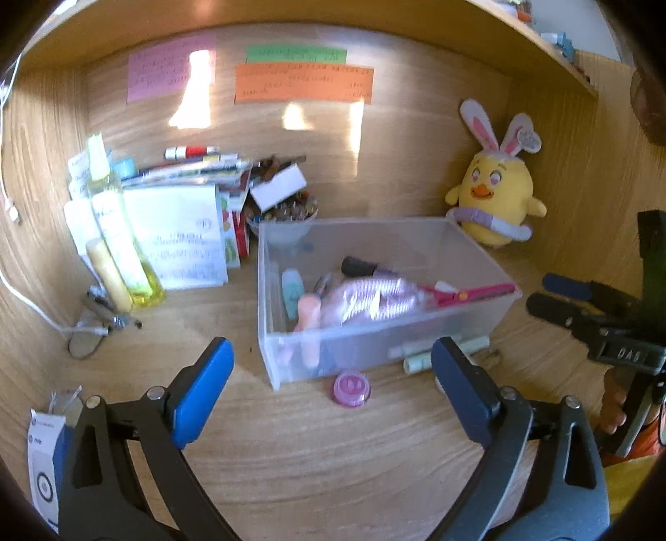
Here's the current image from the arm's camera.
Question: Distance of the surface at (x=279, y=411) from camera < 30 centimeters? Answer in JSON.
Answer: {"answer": true}

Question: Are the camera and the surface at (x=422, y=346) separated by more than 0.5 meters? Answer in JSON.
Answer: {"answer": false}

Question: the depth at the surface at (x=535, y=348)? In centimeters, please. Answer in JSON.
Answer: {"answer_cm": 24.2}

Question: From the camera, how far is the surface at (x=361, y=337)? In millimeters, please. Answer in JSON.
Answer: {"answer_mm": 181}

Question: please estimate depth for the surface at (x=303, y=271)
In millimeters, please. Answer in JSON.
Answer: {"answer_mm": 327}

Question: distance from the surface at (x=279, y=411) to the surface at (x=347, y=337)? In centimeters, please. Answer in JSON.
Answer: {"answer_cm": 9.2}

